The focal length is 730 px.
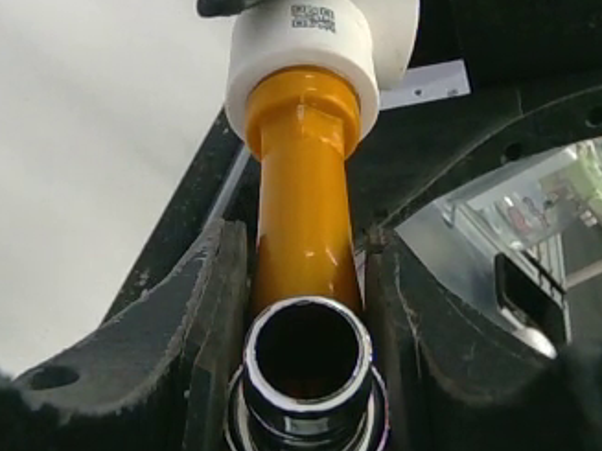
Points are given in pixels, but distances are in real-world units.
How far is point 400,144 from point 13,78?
38.2 centimetres

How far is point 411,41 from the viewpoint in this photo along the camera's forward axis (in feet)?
0.627

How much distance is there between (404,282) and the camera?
0.106 m

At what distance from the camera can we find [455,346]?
83mm

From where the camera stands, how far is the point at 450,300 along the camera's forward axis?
99 mm

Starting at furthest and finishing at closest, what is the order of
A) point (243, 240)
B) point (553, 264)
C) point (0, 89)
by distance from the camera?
point (553, 264) > point (0, 89) > point (243, 240)

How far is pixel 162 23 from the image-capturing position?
2.230 feet

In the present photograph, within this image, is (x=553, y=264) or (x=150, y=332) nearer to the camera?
(x=150, y=332)

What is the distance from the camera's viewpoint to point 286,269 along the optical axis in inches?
5.15

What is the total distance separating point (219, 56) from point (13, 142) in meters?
0.283

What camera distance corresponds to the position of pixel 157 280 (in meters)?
0.545

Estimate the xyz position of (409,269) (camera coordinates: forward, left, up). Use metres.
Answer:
(0.112, -0.017, -0.007)

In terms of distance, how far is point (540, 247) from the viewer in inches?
44.70

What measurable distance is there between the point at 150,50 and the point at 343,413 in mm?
597

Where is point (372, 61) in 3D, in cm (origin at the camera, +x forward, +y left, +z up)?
(17.5, -1.8, 4.0)

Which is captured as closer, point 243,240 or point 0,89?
point 243,240

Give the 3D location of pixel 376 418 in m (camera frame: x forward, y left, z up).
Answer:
(0.100, -0.010, -0.026)

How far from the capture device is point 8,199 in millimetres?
477

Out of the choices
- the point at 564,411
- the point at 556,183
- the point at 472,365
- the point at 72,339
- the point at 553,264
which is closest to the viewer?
the point at 564,411

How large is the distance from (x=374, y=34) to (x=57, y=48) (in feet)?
1.457

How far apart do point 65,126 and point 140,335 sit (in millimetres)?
486

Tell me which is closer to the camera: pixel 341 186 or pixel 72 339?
pixel 341 186

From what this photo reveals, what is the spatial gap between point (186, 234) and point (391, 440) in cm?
50.7
